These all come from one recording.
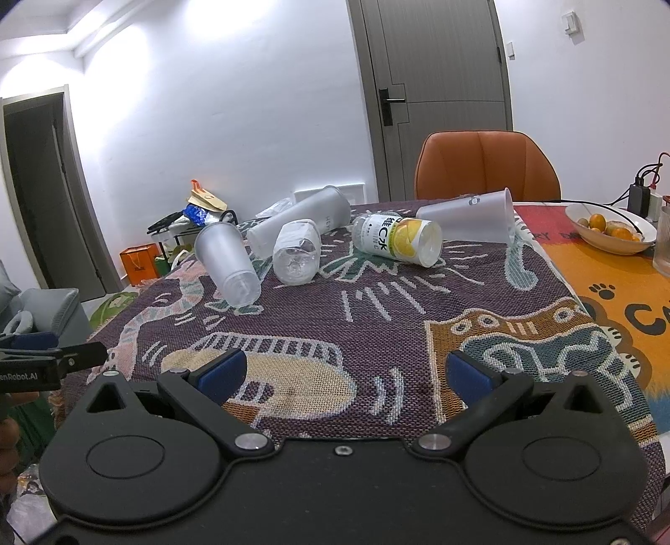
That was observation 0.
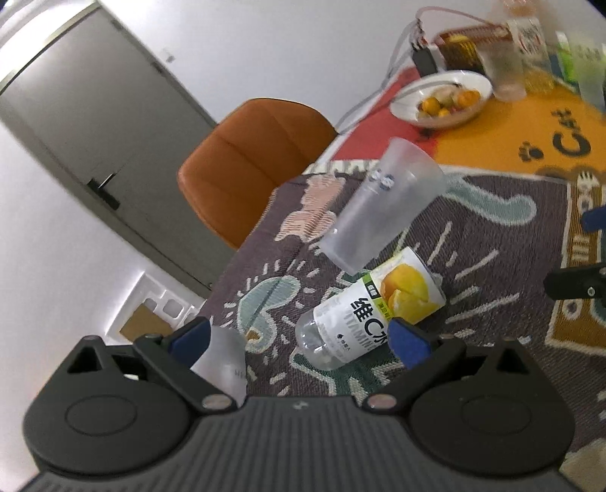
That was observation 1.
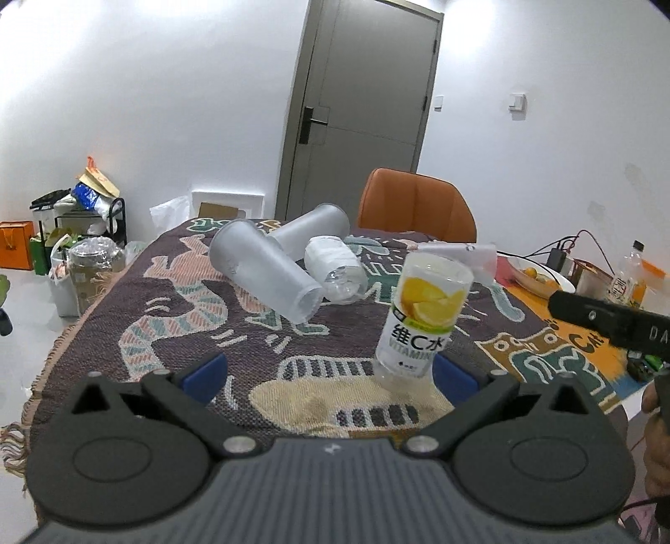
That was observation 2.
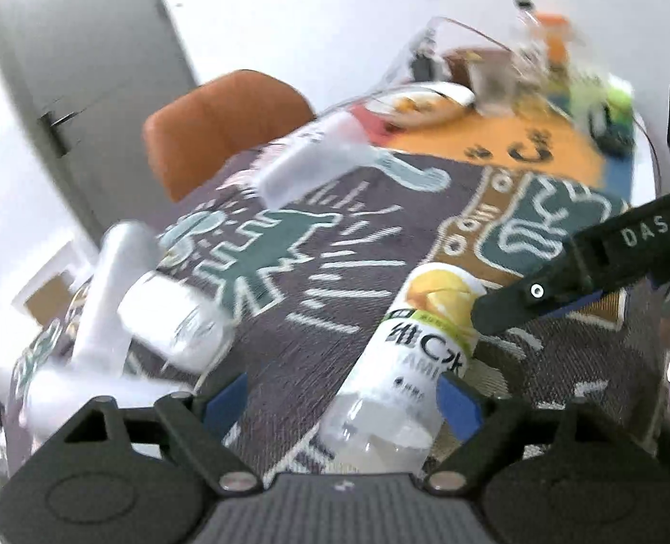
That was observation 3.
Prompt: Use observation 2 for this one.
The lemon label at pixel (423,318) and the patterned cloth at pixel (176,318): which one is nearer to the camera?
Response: the lemon label

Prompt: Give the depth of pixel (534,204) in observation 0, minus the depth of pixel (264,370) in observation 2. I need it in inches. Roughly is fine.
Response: 14 inches

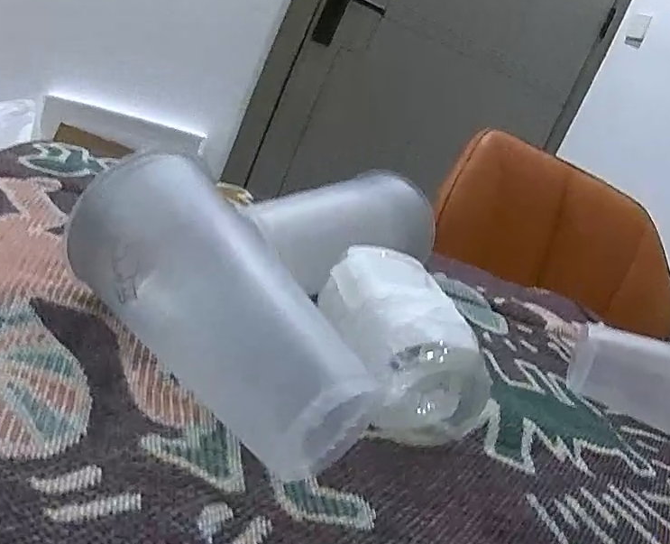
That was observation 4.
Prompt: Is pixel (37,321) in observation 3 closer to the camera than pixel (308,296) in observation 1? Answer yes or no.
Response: no

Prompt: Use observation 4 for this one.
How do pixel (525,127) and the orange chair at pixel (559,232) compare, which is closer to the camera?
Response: the orange chair at pixel (559,232)

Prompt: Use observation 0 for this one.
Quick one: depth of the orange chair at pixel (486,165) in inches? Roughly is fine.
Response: 34 inches

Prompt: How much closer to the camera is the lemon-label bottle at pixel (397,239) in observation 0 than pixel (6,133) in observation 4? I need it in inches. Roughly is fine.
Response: 43 inches

